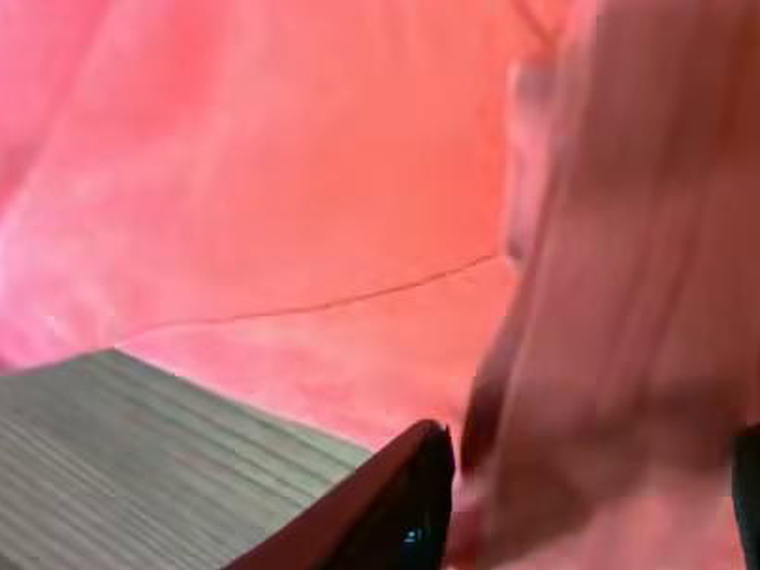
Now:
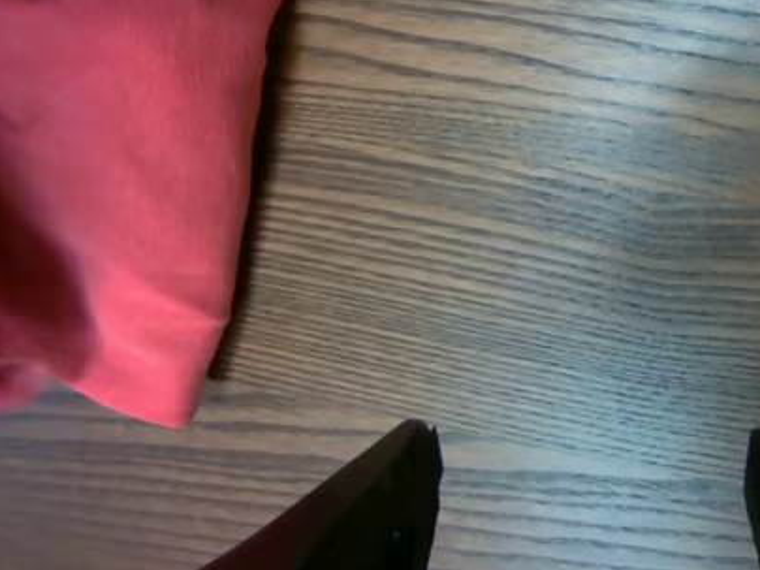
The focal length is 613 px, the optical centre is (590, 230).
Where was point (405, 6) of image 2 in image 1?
out of view
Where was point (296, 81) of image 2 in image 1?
out of view
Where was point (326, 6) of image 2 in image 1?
out of view
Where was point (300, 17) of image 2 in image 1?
out of view
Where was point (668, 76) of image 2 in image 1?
out of view
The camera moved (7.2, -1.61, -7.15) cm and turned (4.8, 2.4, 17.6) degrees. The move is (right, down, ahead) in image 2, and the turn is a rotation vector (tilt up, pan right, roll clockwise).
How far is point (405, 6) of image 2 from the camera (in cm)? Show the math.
In image 1: out of view, so can't triangulate
Depth by eye ≈ 17.9 cm
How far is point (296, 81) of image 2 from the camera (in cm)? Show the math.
In image 1: out of view, so can't triangulate
Depth by eye ≈ 19.1 cm
